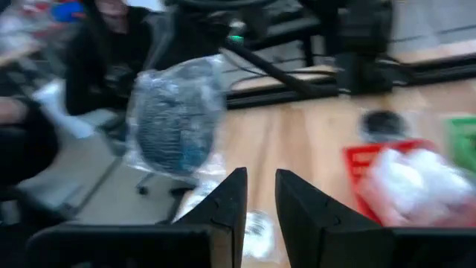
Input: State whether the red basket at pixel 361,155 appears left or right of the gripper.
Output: right
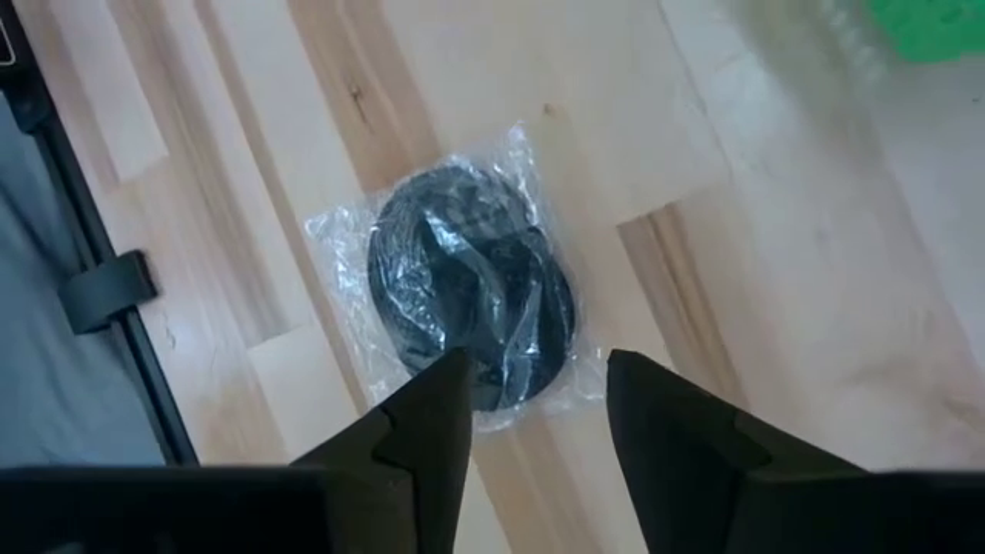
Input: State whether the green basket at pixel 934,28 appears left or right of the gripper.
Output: right
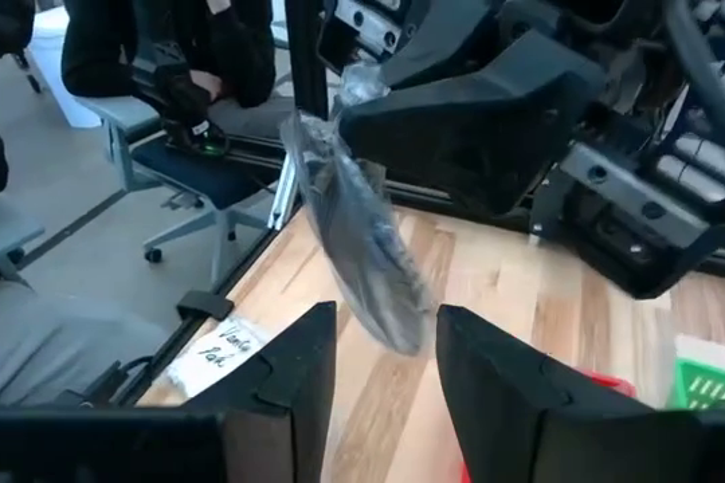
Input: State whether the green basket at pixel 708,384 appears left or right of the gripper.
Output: right
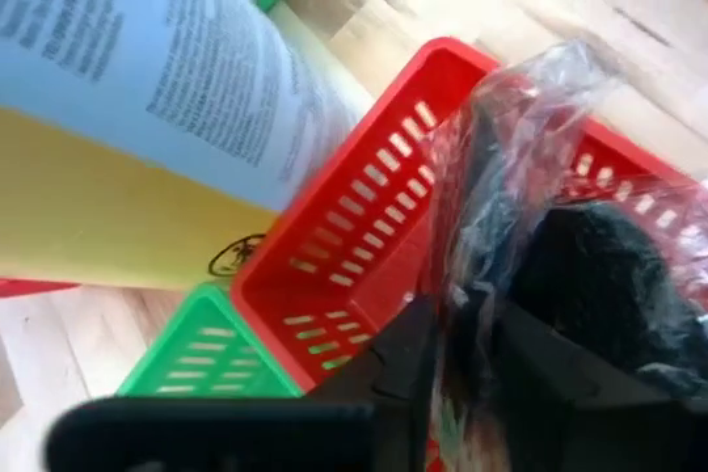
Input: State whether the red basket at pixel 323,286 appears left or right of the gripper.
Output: left
